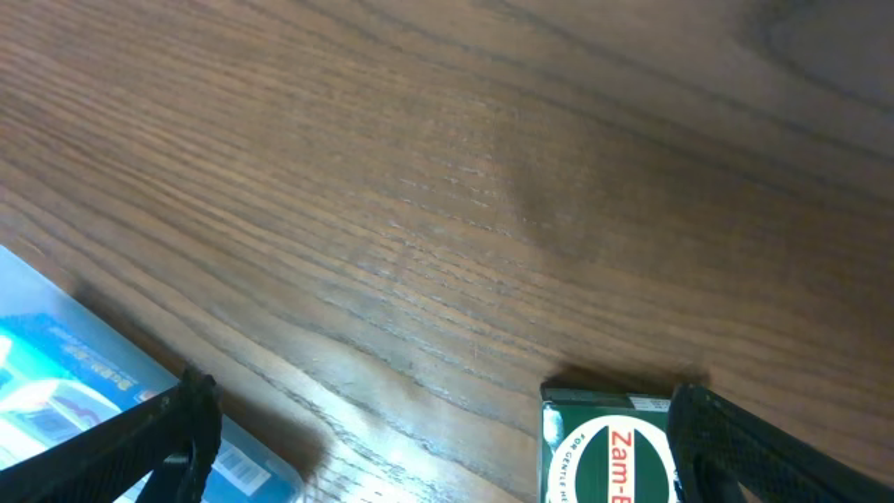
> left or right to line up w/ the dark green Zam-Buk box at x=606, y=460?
Hmm, right.
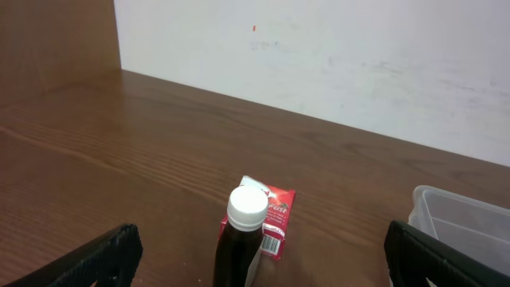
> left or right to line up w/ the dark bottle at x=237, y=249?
Hmm, left.
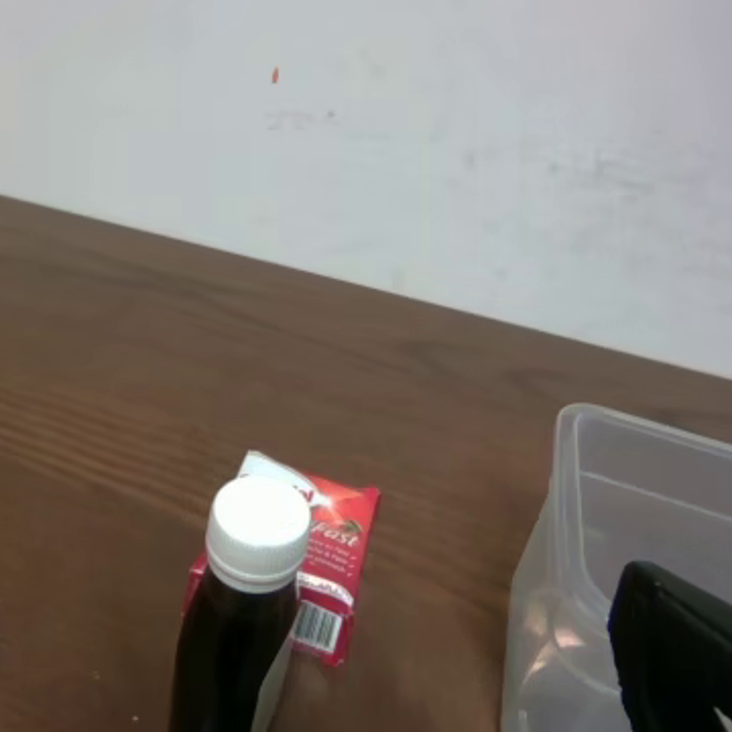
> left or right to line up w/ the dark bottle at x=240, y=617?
Hmm, left.
